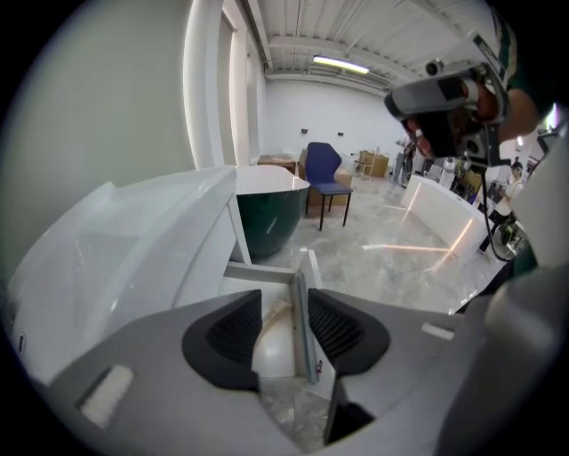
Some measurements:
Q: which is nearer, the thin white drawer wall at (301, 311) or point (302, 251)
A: The thin white drawer wall at (301, 311).
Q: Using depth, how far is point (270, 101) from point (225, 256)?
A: 415.6 centimeters.
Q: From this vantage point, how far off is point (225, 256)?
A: 22.6 centimeters.
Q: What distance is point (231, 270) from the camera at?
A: 32.9 centimeters.
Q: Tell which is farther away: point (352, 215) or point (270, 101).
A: Point (270, 101).
